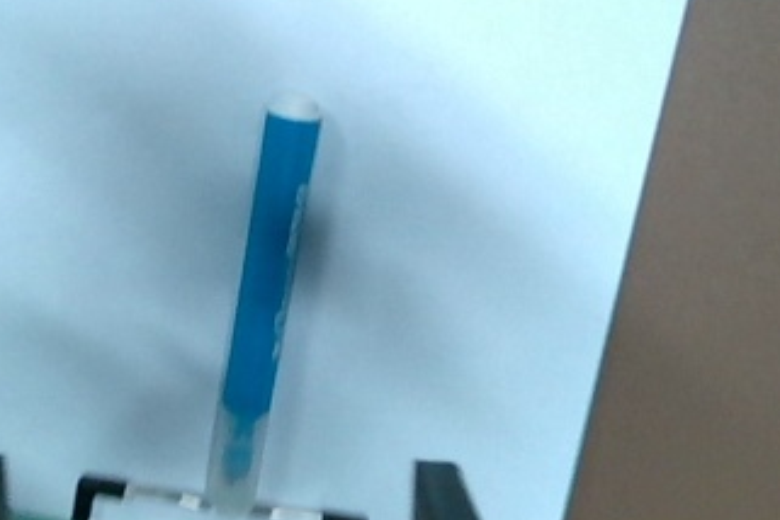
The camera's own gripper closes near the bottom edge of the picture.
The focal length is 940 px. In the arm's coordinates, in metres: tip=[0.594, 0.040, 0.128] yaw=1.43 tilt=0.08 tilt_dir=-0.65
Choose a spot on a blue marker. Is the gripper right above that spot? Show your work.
Blue marker: at (268, 280)
Spot straight below the gripper: (252, 290)
Error right in the image ≈ 0.006 m
Error up in the image ≈ 0.004 m
Image right, in the arm's axes = (cos(yaw), sin(yaw)) = (cos(1.43), sin(1.43)) = (0.140, 0.990)
Image up, in the arm's axes = (-sin(yaw), cos(yaw)) = (-0.990, 0.140)
Move = error right × image right + error up × image up = 0.006 × (0.140, 0.990) + 0.004 × (-0.990, 0.140) = (-0.003, 0.006) m
Target = tip + move = (0.594, 0.040) + (-0.003, 0.006) = (0.591, 0.046) m
Length of the move = √((-0.003)² + 0.006²) = 0.007 m
Lined up (within 0.02 m)? 0.007 < 0.02, so yes
